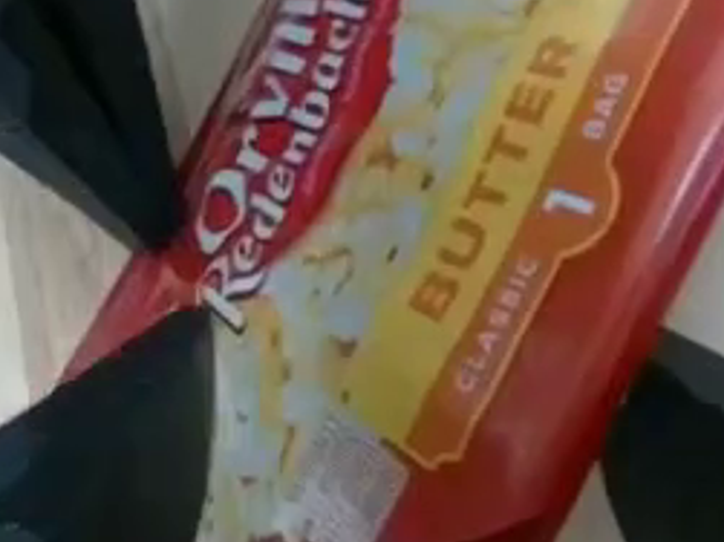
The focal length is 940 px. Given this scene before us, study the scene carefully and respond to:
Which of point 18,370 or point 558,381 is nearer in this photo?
point 558,381

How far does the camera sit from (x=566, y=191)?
0.10 meters

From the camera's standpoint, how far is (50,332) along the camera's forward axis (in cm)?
17.5

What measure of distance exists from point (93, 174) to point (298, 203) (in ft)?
0.12

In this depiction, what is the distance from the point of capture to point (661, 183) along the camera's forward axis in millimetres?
90

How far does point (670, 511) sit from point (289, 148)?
70 mm

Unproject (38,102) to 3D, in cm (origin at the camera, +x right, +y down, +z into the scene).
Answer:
(-4.9, -2.5, 13.7)

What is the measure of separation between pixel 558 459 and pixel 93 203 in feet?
0.28

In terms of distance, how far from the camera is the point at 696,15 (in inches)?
3.56

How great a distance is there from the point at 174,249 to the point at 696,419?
0.287 ft

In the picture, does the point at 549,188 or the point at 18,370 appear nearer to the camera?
the point at 549,188

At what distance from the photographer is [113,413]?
7.7 centimetres

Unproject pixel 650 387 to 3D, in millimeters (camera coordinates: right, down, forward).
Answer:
(27, 11, 92)

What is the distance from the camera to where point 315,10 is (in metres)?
0.14

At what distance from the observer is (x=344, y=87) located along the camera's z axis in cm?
12.9

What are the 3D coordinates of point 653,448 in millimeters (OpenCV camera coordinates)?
(27, 17, 92)

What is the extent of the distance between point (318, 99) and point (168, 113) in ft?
0.16

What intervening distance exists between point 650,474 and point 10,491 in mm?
59

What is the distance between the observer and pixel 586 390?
9.2 cm

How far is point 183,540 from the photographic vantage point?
0.09 metres
